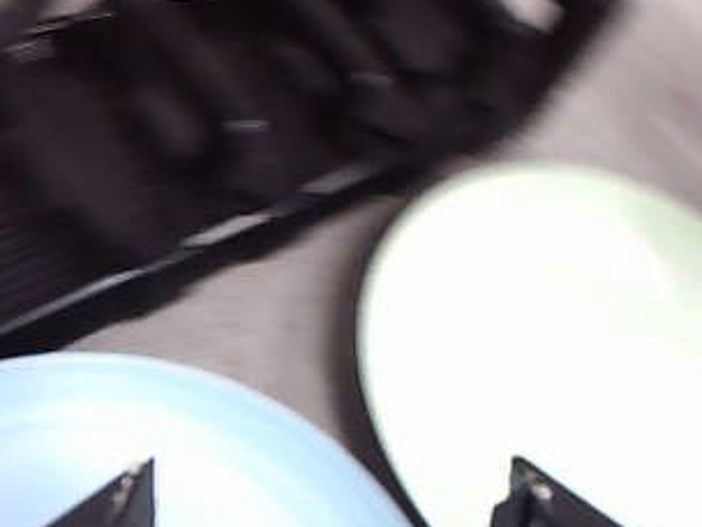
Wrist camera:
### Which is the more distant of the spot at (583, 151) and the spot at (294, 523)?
spot at (583, 151)

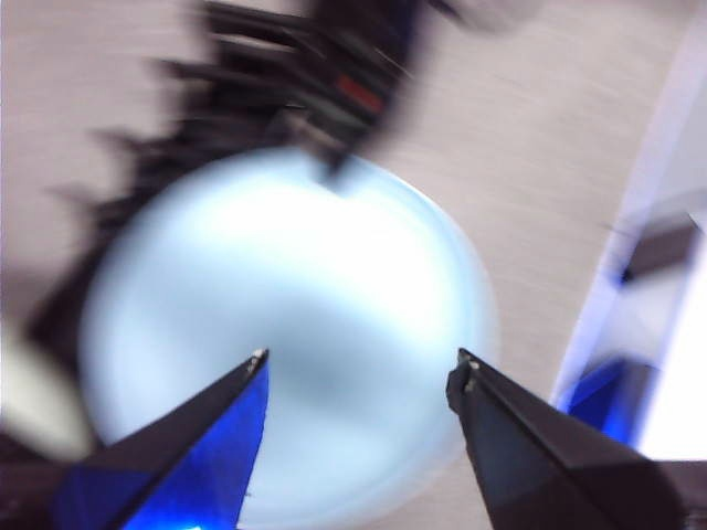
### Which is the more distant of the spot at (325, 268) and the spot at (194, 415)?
spot at (325, 268)

